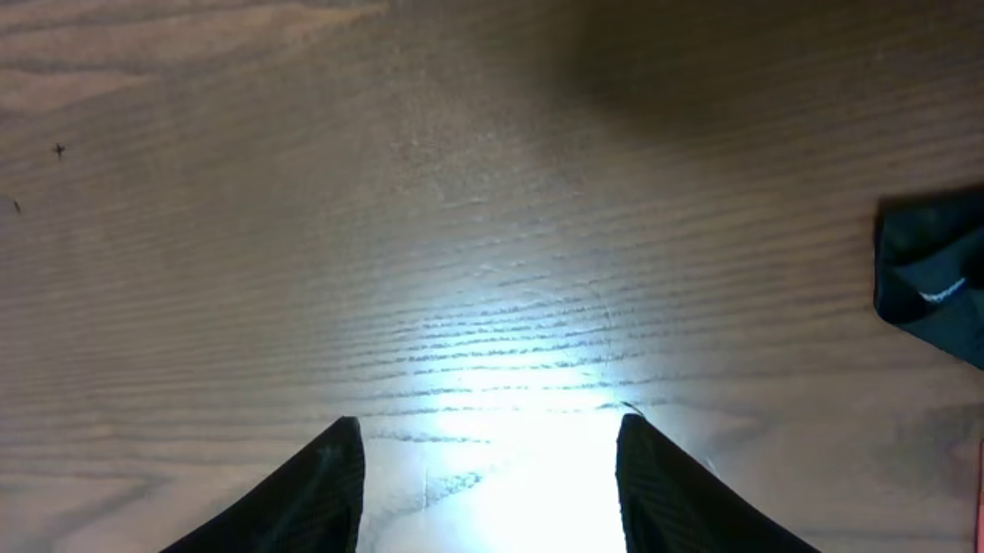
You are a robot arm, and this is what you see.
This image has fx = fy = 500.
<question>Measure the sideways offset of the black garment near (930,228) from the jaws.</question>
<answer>Right: 14.4 centimeters.</answer>
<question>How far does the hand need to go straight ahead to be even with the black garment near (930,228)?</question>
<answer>8.2 centimeters.</answer>
